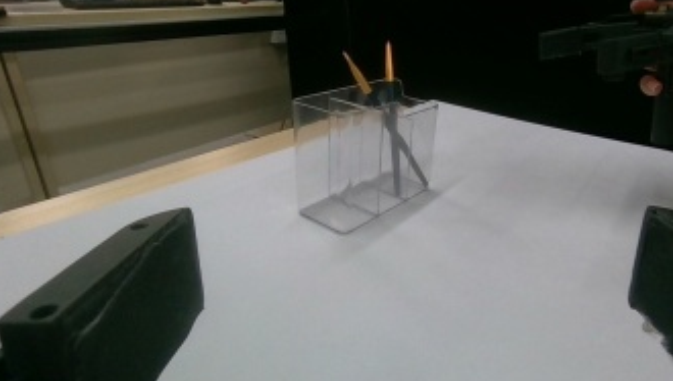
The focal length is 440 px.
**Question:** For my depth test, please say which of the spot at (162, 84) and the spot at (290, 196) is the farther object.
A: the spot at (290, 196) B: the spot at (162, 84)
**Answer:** B: the spot at (162, 84)

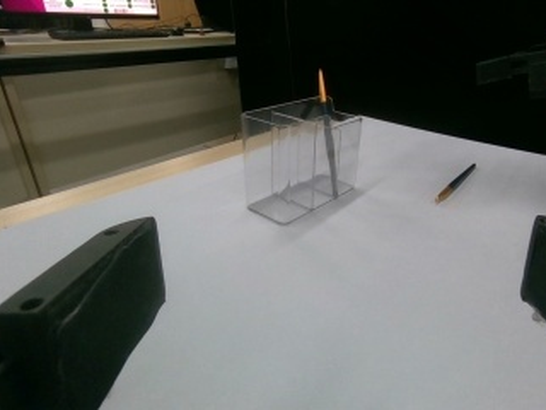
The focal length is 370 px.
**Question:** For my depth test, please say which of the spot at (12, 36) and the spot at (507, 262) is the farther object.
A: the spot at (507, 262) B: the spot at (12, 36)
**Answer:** B: the spot at (12, 36)

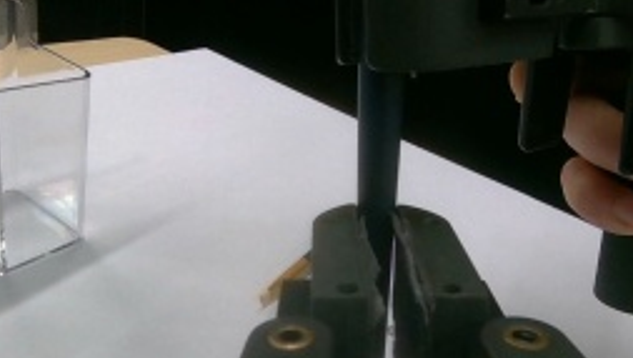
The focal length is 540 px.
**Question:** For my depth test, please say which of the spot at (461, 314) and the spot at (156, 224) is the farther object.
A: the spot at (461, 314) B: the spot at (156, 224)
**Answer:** B: the spot at (156, 224)

